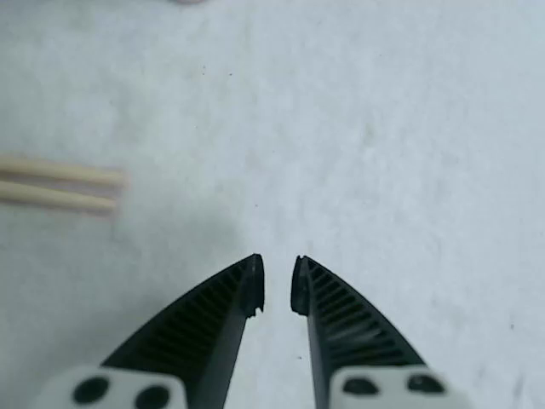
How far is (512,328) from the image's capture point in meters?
0.18

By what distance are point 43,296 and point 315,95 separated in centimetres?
12.9

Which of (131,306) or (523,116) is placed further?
(523,116)

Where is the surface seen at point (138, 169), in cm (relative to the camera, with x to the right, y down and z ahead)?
(-5.2, -1.3, 13.9)

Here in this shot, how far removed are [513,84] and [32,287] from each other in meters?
0.25

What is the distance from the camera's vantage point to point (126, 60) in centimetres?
14.6

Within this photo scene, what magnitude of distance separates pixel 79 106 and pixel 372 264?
0.13 metres

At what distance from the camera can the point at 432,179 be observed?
184 millimetres

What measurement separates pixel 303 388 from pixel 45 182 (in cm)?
11.6

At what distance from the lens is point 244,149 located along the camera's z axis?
155mm

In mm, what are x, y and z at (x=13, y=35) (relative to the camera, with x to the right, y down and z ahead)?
(-95, -60, 134)

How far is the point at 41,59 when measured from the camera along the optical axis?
13.6cm

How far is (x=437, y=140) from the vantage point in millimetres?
190

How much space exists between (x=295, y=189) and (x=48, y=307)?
96 millimetres

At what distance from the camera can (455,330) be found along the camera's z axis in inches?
6.75

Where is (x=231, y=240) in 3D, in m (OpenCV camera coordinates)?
(-0.019, 0.014, 0.146)

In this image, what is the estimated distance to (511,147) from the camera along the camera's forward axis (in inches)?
8.14

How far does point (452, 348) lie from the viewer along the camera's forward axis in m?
0.17

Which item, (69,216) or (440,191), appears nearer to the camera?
(69,216)

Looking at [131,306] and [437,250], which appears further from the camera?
[437,250]
